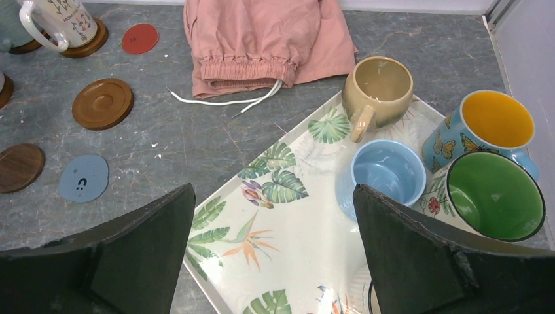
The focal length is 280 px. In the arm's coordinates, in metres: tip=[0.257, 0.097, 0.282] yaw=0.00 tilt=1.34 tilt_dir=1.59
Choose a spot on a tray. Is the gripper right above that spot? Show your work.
Tray: pixel (274, 260)
Spot straight below the gripper: (286, 254)
Gap right in the picture ~ -0.017 m
Gap up in the picture ~ -0.008 m
Picture right, in the arm's axes = (cos(yaw), sin(yaw)) = (cos(0.00), sin(0.00)) = (1.000, 0.000)
Picture up, in the arm's axes = (-sin(yaw), cos(yaw)) = (0.000, 1.000)
Move = gap right * picture right + gap up * picture up = -0.017 * (1.000, 0.000) + (-0.008) * (0.000, 1.000) = (-0.017, -0.008) m
Target = tip + move = (0.257, 0.097) + (-0.017, -0.008) = (0.240, 0.089) m
Distance to move = sqrt((-0.017)**2 + (-0.008)**2) = 0.019 m
Lined up (within 0.02 m)? 0.019 < 0.02, so yes
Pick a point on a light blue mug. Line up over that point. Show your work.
Light blue mug: pixel (488, 125)
Spot straight below the gripper: (286, 254)
Gap right in the picture ~ 0.273 m
Gap up in the picture ~ 0.150 m
Picture right, in the arm's axes = (cos(yaw), sin(yaw)) = (cos(0.00), sin(0.00)) = (1.000, 0.000)
Picture up, in the arm's axes = (-sin(yaw), cos(yaw)) = (0.000, 1.000)
Move = gap right * picture right + gap up * picture up = 0.273 * (1.000, 0.000) + 0.150 * (0.000, 1.000) = (0.273, 0.150) m
Target = tip + move = (0.257, 0.097) + (0.273, 0.150) = (0.530, 0.247) m
Distance to move = sqrt(0.273**2 + 0.150**2) = 0.311 m
Already lined up (within 0.02 m)? 0.311 >= 0.02, so no
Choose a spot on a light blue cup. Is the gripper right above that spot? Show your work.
Light blue cup: pixel (386, 166)
Spot straight below the gripper: (286, 254)
Gap right in the picture ~ 0.149 m
Gap up in the picture ~ 0.119 m
Picture right, in the arm's axes = (cos(yaw), sin(yaw)) = (cos(0.00), sin(0.00)) = (1.000, 0.000)
Picture up, in the arm's axes = (-sin(yaw), cos(yaw)) = (0.000, 1.000)
Move = gap right * picture right + gap up * picture up = 0.149 * (1.000, 0.000) + 0.119 * (0.000, 1.000) = (0.149, 0.119) m
Target = tip + move = (0.257, 0.097) + (0.149, 0.119) = (0.406, 0.216) m
Distance to move = sqrt(0.149**2 + 0.119**2) = 0.191 m
Lined up (within 0.02 m)? 0.191 >= 0.02, so no
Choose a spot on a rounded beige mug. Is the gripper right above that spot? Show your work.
Rounded beige mug: pixel (378, 89)
Spot straight below the gripper: (286, 254)
Gap right in the picture ~ 0.151 m
Gap up in the picture ~ 0.243 m
Picture right, in the arm's axes = (cos(yaw), sin(yaw)) = (cos(0.00), sin(0.00)) = (1.000, 0.000)
Picture up, in the arm's axes = (-sin(yaw), cos(yaw)) = (0.000, 1.000)
Move = gap right * picture right + gap up * picture up = 0.151 * (1.000, 0.000) + 0.243 * (0.000, 1.000) = (0.151, 0.243) m
Target = tip + move = (0.257, 0.097) + (0.151, 0.243) = (0.408, 0.340) m
Distance to move = sqrt(0.151**2 + 0.243**2) = 0.286 m
Lined up (within 0.02 m)? 0.286 >= 0.02, so no
